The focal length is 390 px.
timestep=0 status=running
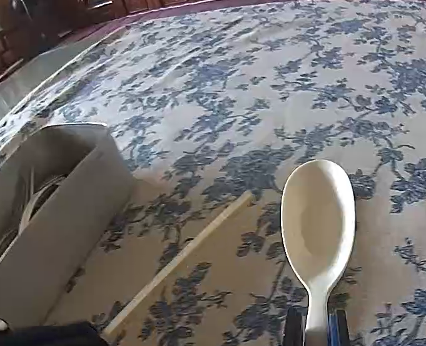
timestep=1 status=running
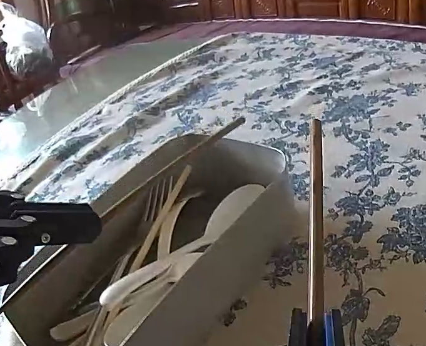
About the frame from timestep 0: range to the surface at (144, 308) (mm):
214
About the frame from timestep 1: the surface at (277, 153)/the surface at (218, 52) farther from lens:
surface at (218, 52)
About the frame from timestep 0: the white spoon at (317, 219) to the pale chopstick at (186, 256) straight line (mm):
103
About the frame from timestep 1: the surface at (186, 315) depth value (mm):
203
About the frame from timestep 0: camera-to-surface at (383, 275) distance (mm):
178
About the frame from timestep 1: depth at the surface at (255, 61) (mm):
640
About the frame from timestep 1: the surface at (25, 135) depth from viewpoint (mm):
683
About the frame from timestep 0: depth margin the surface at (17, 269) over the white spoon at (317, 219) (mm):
57
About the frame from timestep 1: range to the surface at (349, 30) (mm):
1102
